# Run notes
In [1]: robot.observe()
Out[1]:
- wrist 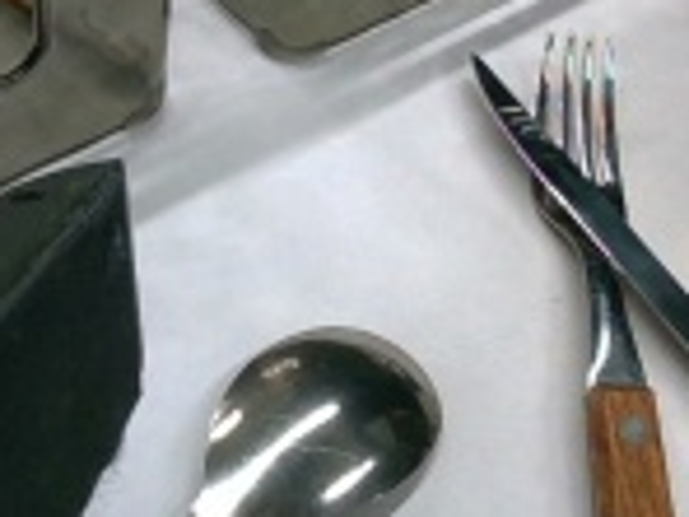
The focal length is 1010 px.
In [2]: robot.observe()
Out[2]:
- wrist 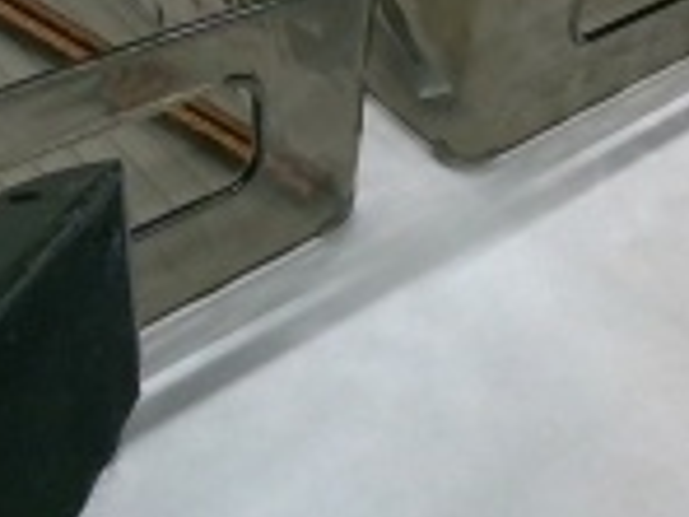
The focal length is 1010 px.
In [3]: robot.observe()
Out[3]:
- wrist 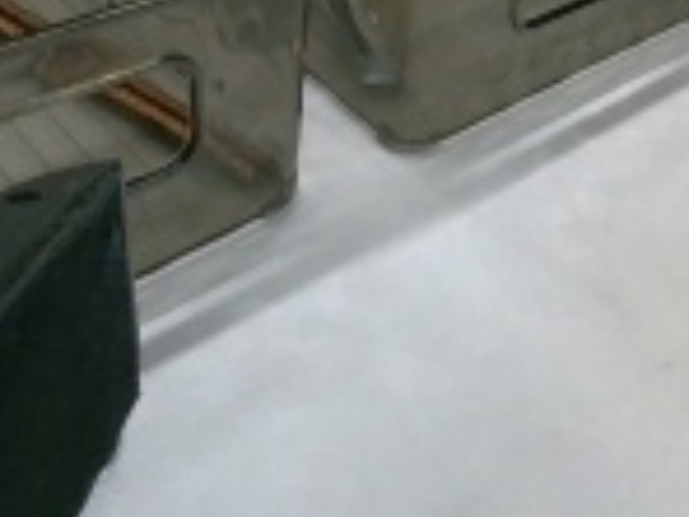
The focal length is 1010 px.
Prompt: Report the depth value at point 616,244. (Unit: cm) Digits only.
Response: 26.7

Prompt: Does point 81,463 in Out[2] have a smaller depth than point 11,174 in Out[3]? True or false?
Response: True.

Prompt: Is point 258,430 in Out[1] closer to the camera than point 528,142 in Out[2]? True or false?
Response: True.

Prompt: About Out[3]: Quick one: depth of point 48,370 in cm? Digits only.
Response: 8.5

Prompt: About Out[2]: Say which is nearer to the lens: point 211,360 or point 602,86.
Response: point 211,360

